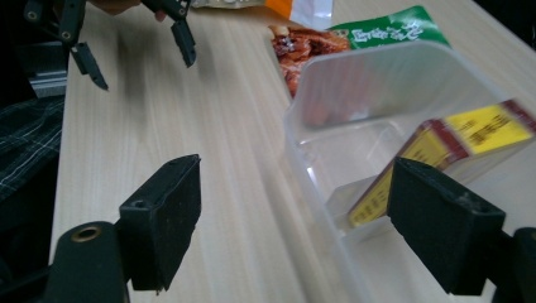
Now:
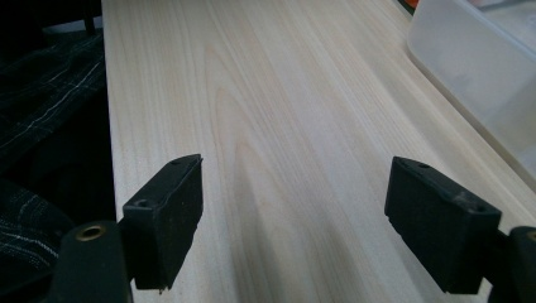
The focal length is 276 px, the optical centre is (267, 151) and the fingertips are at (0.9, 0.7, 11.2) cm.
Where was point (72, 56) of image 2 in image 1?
[46, 114]
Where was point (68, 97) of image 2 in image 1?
[35, 157]
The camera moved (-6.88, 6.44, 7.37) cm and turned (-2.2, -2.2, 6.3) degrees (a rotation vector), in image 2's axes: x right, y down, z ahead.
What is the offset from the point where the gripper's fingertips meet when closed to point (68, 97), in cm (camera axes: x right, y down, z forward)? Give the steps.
Match in image 1: (35, 157)
Lens distortion: small
With the camera's turn undone = (35, 157) rotated by (2.2, 2.2, -6.3) degrees = (54, 170)
Parallax in y = 170 - 97 = 73 px
Pixels from centre = 170 - 151 = 19 px
Depth = (focal length * move down - pixels from centre * move ahead) / parallax = (276 * 6.44 - 19 * 7.37) / 73 = (1777.44 - 140.03) / 73 = 1637.41 / 73 = 22.4 cm
Right of the camera: about -16.3 cm
Down from the camera: about -4.4 cm
From the fingertips = (right, down, depth) - fingertips = (-16.3, -4.4, 22.4) - (0.9, 0.7, 11.2) = (-17.2, -5.1, 11.2) cm
If I closed now, would that point be between the fingertips? no
